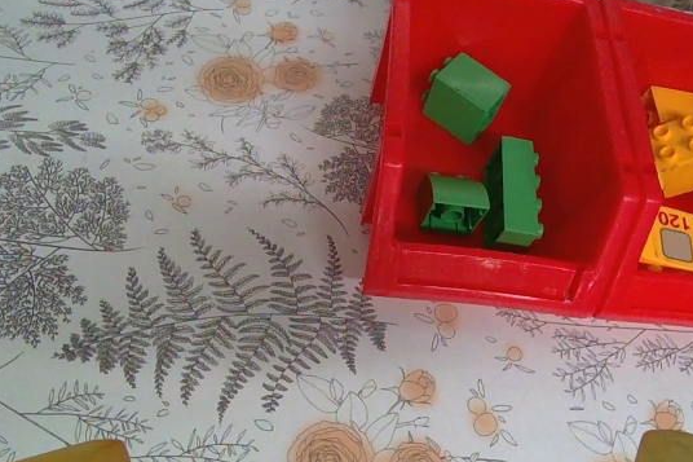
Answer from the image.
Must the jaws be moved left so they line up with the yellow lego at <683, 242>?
No
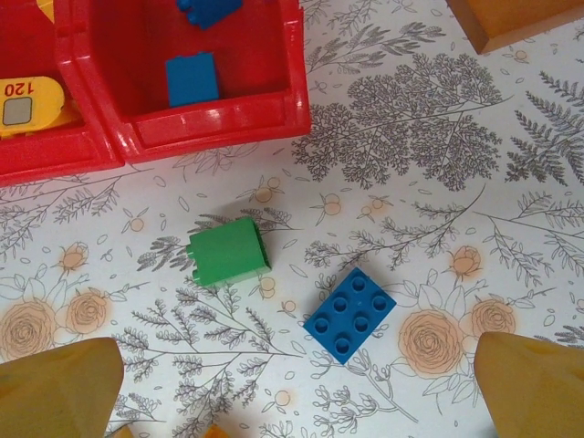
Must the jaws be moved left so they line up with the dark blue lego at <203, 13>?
Yes
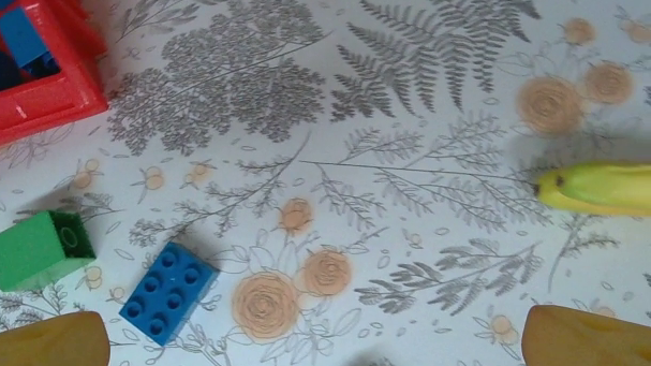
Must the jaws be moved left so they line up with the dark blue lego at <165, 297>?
Yes
